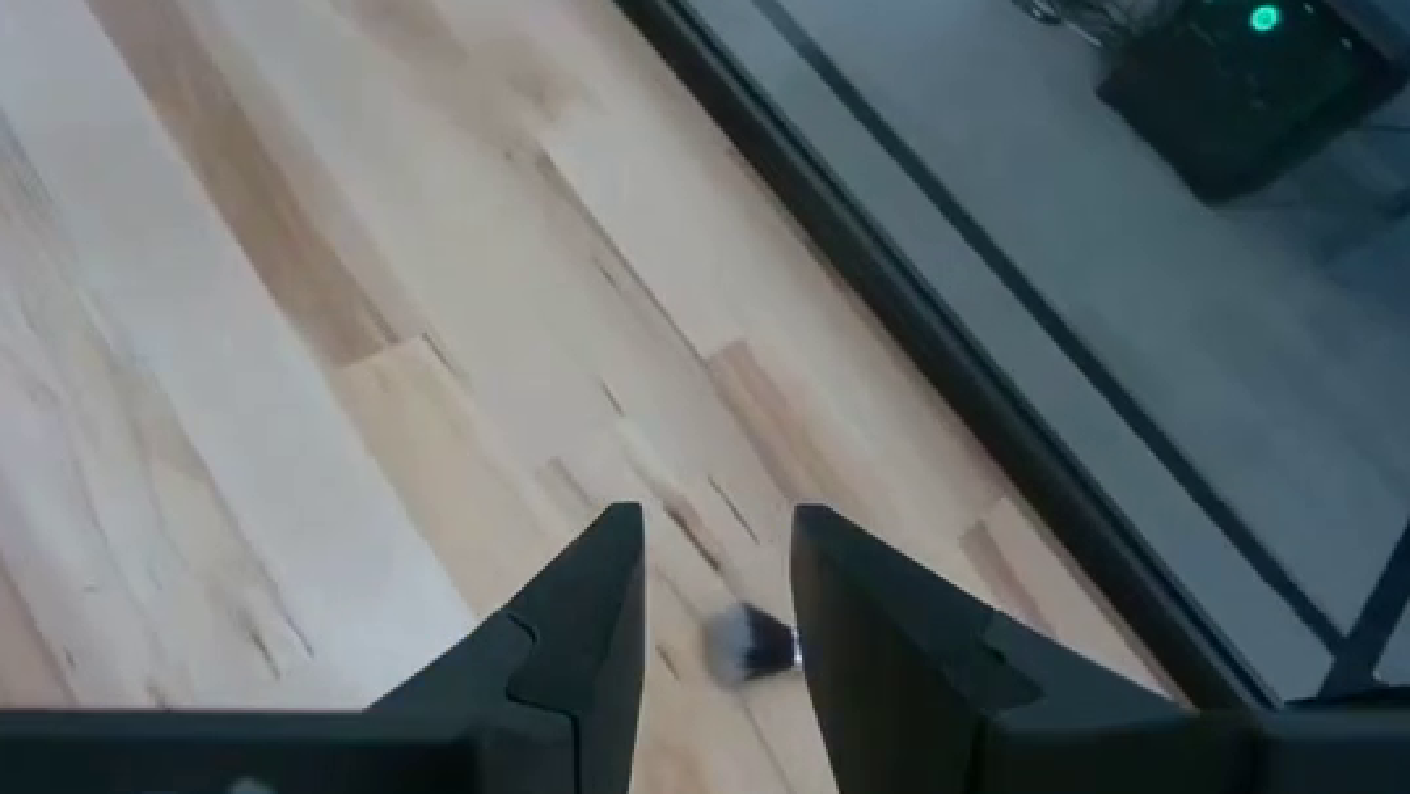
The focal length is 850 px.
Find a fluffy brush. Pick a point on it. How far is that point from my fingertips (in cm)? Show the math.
Where the fingertips would meet: at (719, 531), depth ≈ 10.9 cm
Fluffy brush: at (753, 648), depth ≈ 28.4 cm
Forward = object depth - fingertip depth = 28.4 - 10.9 = 17.5 cm
Right of the fingertips ≈ 2.9 cm
Down from the fingertips ≈ 6.9 cm
Distance = √(forward² + right² + down²) = √(17.5² + 2.9² + 6.9²) = 19.0 cm
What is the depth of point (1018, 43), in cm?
239.6
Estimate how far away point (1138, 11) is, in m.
2.63
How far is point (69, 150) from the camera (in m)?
0.28
